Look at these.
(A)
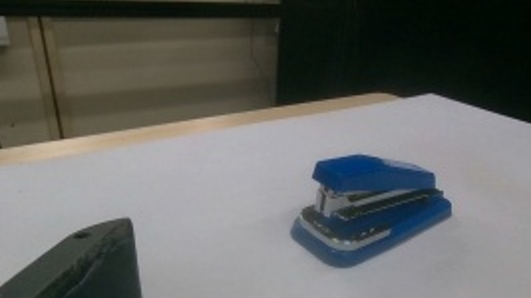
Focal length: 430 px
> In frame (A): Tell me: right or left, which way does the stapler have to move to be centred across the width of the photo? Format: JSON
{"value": "left"}
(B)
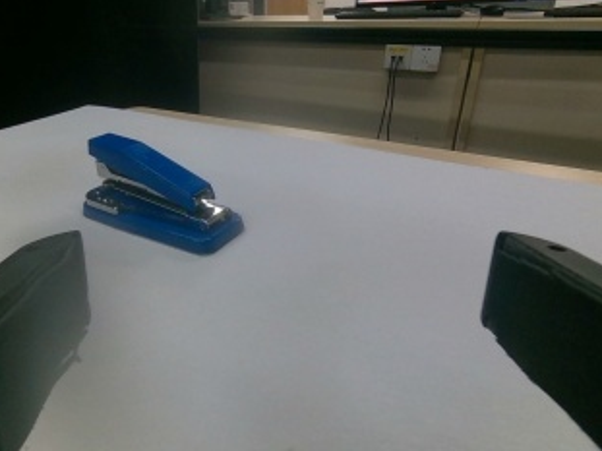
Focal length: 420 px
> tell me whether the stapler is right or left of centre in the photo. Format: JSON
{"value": "left"}
